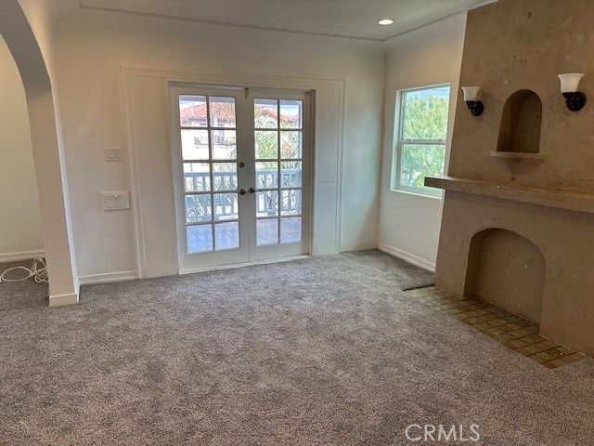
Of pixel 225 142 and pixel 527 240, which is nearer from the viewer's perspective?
pixel 527 240

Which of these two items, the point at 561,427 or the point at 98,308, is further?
the point at 98,308

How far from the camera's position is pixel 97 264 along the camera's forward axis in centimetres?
395

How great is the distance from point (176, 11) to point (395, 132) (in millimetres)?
2682

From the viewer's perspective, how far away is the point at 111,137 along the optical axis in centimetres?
376

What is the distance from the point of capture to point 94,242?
3.90 meters

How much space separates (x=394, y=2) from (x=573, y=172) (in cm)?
193

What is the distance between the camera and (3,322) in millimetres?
3084

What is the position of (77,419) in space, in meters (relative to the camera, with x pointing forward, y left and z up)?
(2.04, 1.14, -1.02)

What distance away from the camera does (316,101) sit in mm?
4477

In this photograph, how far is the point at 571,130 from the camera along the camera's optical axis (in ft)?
8.82

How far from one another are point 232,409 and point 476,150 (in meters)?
2.80

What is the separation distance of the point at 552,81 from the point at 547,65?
13 centimetres

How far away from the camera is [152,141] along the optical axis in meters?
3.88

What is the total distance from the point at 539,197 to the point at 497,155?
1.71ft

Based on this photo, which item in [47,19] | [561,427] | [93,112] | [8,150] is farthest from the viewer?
[8,150]

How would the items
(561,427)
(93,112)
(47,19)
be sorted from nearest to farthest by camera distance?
(561,427) < (47,19) < (93,112)

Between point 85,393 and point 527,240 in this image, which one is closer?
point 85,393

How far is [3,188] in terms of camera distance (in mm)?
4434

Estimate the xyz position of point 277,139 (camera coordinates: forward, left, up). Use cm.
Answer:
(447, 22, 94)

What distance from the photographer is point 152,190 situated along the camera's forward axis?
3.97m

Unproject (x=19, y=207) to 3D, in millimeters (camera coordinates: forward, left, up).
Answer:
(4535, 3193, 177)

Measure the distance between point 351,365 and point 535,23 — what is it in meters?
2.75
